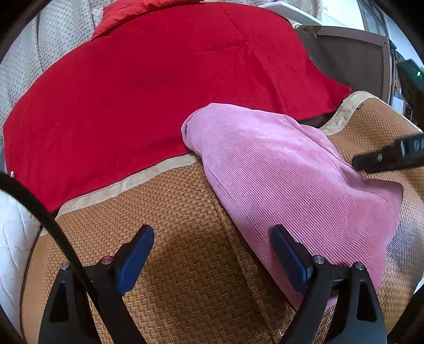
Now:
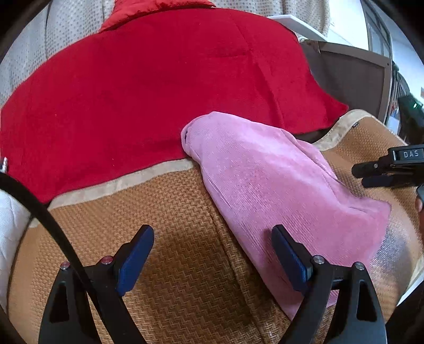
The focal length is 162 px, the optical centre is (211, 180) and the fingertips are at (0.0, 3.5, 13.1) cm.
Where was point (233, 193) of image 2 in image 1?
[234, 184]
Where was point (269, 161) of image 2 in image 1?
[271, 147]
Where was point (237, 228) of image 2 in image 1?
[240, 219]
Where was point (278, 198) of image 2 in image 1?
[281, 185]
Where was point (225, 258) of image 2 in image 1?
[230, 252]
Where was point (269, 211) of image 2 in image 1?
[272, 199]
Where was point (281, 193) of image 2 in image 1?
[284, 179]
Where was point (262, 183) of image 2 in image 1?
[264, 171]
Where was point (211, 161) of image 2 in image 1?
[211, 153]
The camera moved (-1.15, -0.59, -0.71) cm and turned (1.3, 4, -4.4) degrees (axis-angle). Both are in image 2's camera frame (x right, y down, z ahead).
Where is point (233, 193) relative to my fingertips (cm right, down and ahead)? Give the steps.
In image 1: (234, 184)
Lens distortion: small
Without the rotation = (234, 184) rotated by (-1.3, -4, 4.4) degrees = (222, 189)
Disparity in x = 222 - 233 = -11 px
Pixels from centre = 222 - 211 = 11 px
Depth = (focal length × move right - pixels from centre × move ahead) / disparity = (162 × (-1.15) - 11 × (-0.71)) / (-11) = (-186.3 - (-7.81)) / (-11) = -178.49 / (-11) = 16.2 cm
Right of the camera = (x - centre x) × depth / focal length = (233 - 211) × 16.2 / 162 = 2.2 cm
Down from the camera = (y - centre y) × depth / focal length = (193 - 180) × 16.2 / 162 = 1.3 cm
Offset = (right, down, depth) - fingertips = (2.2, 1.3, 16.2) - (0.0, 3.5, 13.1) = (2.2, -2.2, 3.1) cm
Between the fingers? no
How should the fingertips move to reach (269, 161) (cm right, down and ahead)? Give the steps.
In image 1: (271, 147)
Lens distortion: small
Without the rotation = (271, 147) rotated by (-1.3, -4, 4.4) degrees = (260, 156)
Disparity in x = 260 - 269 = -9 px, too small to triangulate
Depth ≈ 15.5 cm
Right of the camera ≈ 5.9 cm
Down from the camera ≈ -2.0 cm
Offset = (right, down, depth) - fingertips = (5.9, -2.0, 15.5) - (0.0, 3.5, 13.1) = (5.9, -5.5, 2.4) cm
Between the fingers? no
